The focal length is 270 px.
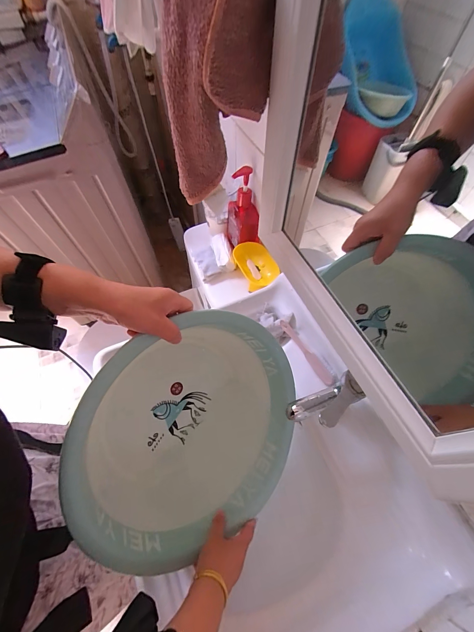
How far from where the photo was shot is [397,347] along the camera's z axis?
0.61m

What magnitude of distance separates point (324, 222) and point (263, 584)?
2281 mm

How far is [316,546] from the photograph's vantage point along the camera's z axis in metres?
0.47

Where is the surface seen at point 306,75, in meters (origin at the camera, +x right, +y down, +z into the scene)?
(0.055, -0.189, 0.214)

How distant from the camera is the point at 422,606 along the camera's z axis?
1.278 feet

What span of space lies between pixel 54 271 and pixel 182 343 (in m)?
0.25

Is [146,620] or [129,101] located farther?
[129,101]

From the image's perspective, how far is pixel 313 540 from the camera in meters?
0.47

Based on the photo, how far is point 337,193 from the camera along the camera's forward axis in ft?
7.35

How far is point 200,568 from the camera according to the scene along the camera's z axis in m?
0.36

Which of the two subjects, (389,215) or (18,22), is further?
(18,22)

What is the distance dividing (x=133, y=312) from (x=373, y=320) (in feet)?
1.67

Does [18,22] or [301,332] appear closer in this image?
[301,332]

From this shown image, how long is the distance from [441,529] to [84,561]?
551 mm

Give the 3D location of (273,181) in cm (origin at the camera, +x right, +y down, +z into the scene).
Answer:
(4.3, -16.0, 32.3)

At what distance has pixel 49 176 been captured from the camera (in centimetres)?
79.7

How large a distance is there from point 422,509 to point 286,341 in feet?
1.20

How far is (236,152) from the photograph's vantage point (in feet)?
2.56

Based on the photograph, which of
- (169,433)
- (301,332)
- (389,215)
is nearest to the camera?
(389,215)

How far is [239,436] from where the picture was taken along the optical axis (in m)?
0.55

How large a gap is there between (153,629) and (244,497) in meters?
0.23

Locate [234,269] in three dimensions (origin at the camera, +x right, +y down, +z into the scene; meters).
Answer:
(-0.006, -0.130, 0.767)

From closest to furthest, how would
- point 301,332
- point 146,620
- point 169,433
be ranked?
point 146,620 < point 169,433 < point 301,332
